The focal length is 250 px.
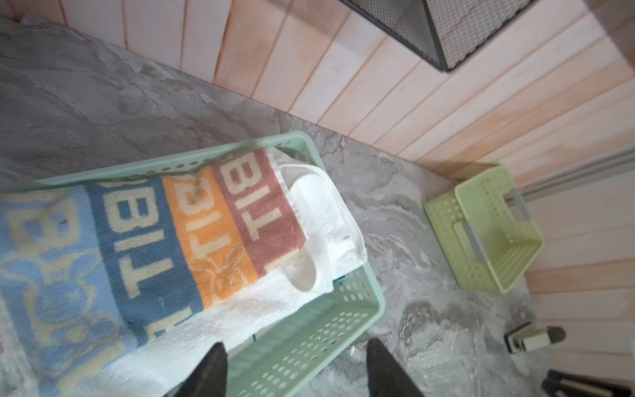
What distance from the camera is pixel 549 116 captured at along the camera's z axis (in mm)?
558

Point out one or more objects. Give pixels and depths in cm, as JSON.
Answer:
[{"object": "folded terry striped towel", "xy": [160, 243], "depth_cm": 23.2}, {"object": "plain white towel", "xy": [318, 219], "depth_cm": 31.7}]

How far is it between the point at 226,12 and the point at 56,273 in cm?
32.2

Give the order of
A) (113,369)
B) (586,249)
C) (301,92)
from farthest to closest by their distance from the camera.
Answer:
(586,249) > (301,92) > (113,369)

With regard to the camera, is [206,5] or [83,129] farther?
[206,5]

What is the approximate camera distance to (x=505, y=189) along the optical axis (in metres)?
0.710

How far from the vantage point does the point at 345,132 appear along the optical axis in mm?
541

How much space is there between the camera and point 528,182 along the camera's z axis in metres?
0.805

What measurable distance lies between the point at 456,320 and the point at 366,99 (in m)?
0.447

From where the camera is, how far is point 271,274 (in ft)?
0.991

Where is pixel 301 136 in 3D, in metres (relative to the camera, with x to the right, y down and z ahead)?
(-0.024, -0.079, 0.354)

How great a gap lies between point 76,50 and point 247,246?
1.083ft

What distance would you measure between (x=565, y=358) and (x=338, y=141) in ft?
2.621

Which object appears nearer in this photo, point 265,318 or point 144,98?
point 265,318

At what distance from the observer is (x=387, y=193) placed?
549 mm

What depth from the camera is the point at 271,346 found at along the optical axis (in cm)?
32.1

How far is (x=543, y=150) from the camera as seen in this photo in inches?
26.06

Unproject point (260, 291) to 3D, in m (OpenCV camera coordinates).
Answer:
(-0.069, 0.102, 0.291)
